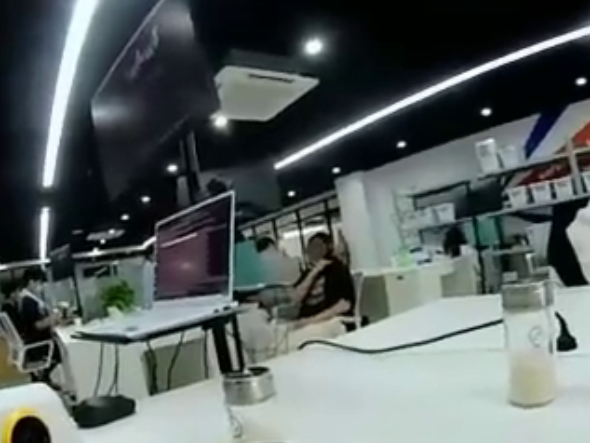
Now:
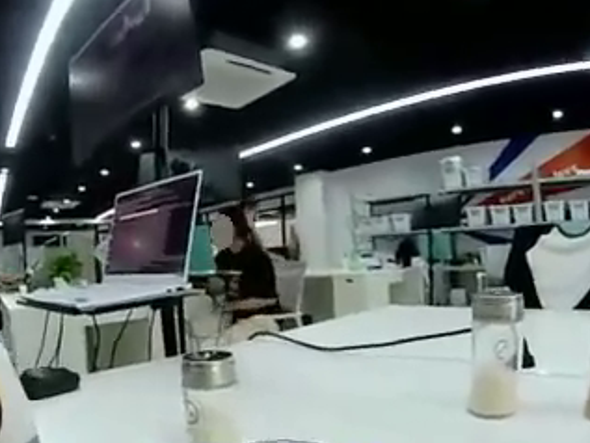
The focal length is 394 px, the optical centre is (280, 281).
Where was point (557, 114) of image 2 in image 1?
[581, 81]
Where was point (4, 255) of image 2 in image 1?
[56, 290]
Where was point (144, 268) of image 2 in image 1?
[190, 291]
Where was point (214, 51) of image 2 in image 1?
[234, 67]
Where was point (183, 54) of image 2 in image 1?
[198, 78]
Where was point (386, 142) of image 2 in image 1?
[419, 134]
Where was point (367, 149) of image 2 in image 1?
[402, 144]
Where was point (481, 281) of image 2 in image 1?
[530, 262]
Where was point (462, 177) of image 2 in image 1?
[498, 159]
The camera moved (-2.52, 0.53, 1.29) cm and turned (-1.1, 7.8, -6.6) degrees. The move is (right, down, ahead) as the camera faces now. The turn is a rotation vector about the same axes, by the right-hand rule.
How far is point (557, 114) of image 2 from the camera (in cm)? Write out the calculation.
Match in image 1: (581, 81)
Lens distortion: too large to triangulate
Depth by eye ≈ 376.3 cm
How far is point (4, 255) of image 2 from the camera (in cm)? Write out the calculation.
Match in image 1: (56, 290)
Lens distortion: too large to triangulate
Depth by eye ≈ 372.2 cm
